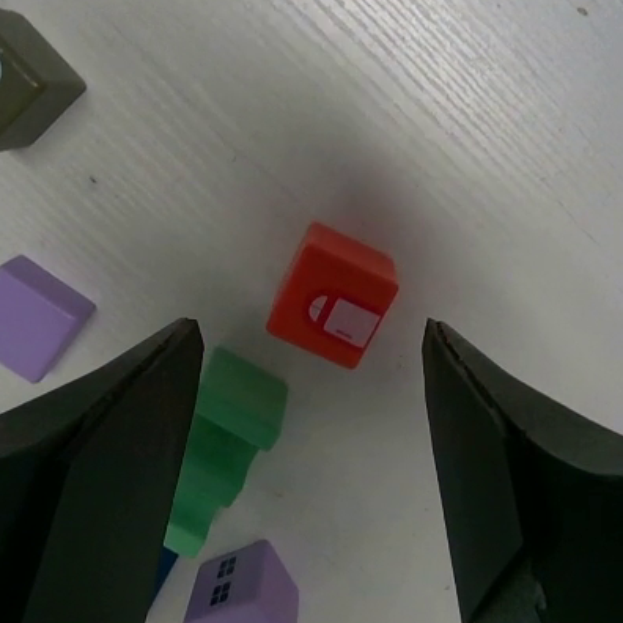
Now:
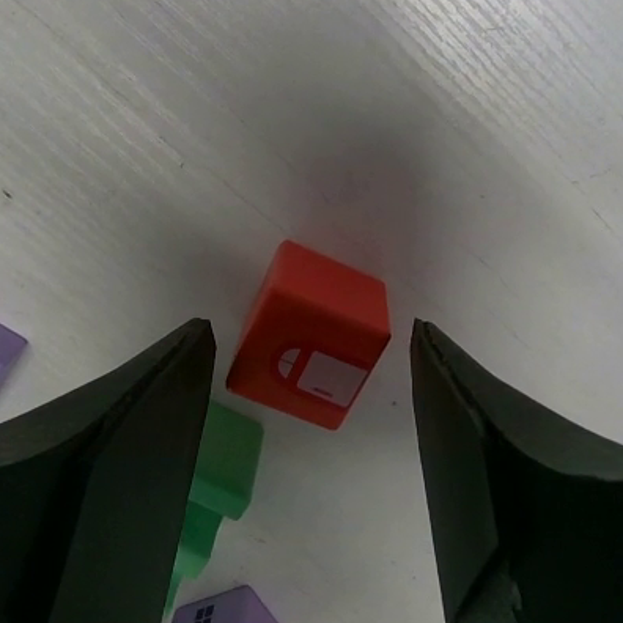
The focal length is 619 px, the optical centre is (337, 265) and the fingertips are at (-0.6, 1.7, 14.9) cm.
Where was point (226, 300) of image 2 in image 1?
[263, 270]
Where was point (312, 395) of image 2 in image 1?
[335, 337]
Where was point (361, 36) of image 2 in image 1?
[378, 63]
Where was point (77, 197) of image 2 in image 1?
[149, 184]
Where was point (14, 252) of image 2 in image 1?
[93, 229]
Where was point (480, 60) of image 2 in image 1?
[468, 82]
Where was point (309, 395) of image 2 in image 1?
[333, 337]
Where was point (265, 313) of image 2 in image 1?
[299, 268]
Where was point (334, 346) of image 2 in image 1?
[354, 294]
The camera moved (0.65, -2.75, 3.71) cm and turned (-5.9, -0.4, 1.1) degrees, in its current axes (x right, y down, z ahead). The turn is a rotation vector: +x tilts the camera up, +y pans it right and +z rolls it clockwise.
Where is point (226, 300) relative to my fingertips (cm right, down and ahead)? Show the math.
Same point in image 1: (263, 270)
Lens distortion: small
Without the rotation = (263, 270) rotated by (5.9, 0.4, -1.1) degrees = (267, 207)
Shift in y = 207 - 300 = -93 px
Pixels from centre = 207 - 265 = -58 px
Depth = (focal length × move down - pixels from centre × move ahead) / shift = (619 × (-2.75) - (-58) × 3.71) / (-93) = (-1702.25 - (-215.18)) / (-93) = -1487.07 / (-93) = 16.0 cm
Right of the camera = (x - centre x) × depth / focal length = (226 - 337) × 16.0 / 619 = -2.9 cm
Down from the camera = (y - centre y) × depth / focal length = (300 - 265) × 16.0 / 619 = 0.9 cm
From the fingertips = (right, down, depth) - fingertips = (-2.9, 0.9, 16.0) - (-0.6, 1.7, 14.9) = (-2.3, -0.8, 1.1) cm
Would closing now pinch that exact spot? maybe
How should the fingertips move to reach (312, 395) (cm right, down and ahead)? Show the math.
Same point in image 1: (335, 337)
Lens distortion: small
Without the rotation = (335, 337) rotated by (5.9, 0.4, -1.1) degrees = (340, 273)
Shift in y = 273 - 395 = -122 px
Pixels from centre = 273 - 265 = 8 px
Depth = (focal length × move down - pixels from centre × move ahead) / shift = (619 × (-2.75) - 8 × 3.71) / (-122) = (-1702.25 - 29.68) / (-122) = -1731.93 / (-122) = 14.2 cm
Right of the camera = (x - centre x) × depth / focal length = (312 - 337) × 14.2 / 619 = -0.6 cm
Down from the camera = (y - centre y) × depth / focal length = (395 - 265) × 14.2 / 619 = 3.0 cm
From the fingertips = (right, down, depth) - fingertips = (-0.6, 3.0, 14.2) - (-0.6, 1.7, 14.9) = (0.0, 1.3, -0.7) cm
Would closing now pinch that exact spot? yes
